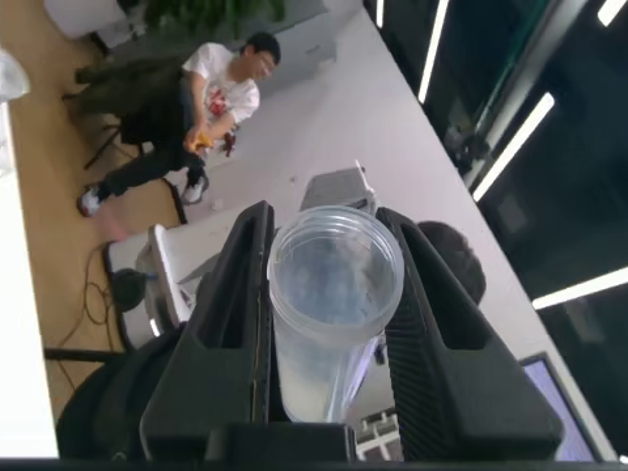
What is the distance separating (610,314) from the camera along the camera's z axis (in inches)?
180.88

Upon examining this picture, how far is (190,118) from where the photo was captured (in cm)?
199.7

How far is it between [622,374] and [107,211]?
5360mm

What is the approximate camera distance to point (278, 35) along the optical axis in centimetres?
307.8

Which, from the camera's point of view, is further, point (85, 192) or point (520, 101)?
point (520, 101)

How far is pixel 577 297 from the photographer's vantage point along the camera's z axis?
16.193 ft

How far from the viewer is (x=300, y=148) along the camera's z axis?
11.441ft

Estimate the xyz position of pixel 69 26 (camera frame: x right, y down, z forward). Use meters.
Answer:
(-1.525, -1.304, 2.564)

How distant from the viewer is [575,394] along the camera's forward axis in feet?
8.306

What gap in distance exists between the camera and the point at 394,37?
18.145 feet

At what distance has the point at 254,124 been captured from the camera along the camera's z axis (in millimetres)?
3593

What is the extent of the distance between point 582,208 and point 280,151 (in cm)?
311.7

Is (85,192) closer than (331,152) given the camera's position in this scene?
Yes

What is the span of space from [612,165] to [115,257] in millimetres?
4131

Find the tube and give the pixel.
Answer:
(334, 295)

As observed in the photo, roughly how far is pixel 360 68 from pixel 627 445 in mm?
5151

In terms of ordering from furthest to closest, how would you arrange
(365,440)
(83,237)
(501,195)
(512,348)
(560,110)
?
(501,195), (560,110), (512,348), (83,237), (365,440)

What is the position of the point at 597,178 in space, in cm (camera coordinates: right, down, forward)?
(263.4, -53.0, 407.9)
